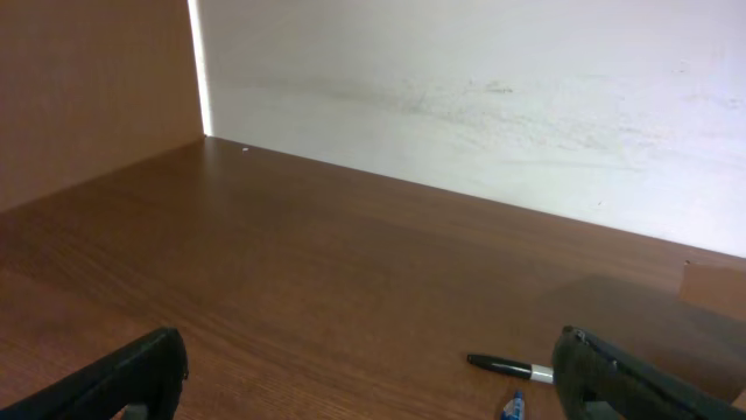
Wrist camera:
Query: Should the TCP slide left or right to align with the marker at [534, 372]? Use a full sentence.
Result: The side of the gripper that the marker at [534, 372] is on is the right.
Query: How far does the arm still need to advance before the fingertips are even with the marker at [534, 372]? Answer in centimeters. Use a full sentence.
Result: Moving straight along its axis, the tool tip reaches the level of the marker at [534, 372] after 14.7 centimeters.
